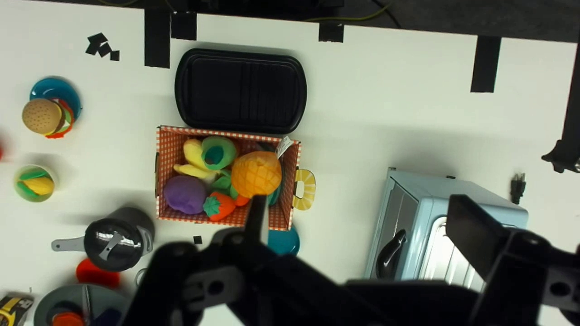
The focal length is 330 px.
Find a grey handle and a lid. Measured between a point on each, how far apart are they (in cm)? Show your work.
Grey handle: at (63, 245), depth ≈ 66.0 cm
Lid: at (240, 88), depth ≈ 68.2 cm
Gap across the image ≈ 46.9 cm
Depth gap = 68.2 - 66.0 = 2.2 cm
Distance = sqrt(gap across the image^2 + depth gap^2) = sqrt(46.9^2 + 2.2^2) = 47.0 cm
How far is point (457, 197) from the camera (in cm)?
15.3
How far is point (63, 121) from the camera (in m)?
0.635
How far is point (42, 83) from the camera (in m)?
0.652
